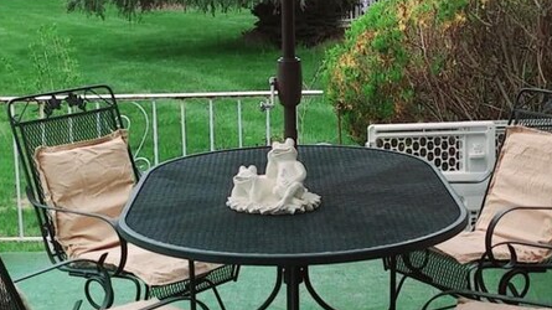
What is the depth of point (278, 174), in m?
3.232
